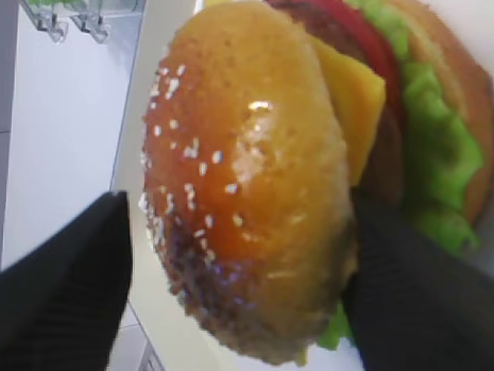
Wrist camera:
Q1. I need to point straight at the hamburger seen at [247, 172]. How much left/right, how much up/down? (Unit: millimeters) Answer in JSON. Count left and down as positive.
A1. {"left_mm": -3, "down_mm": -27}

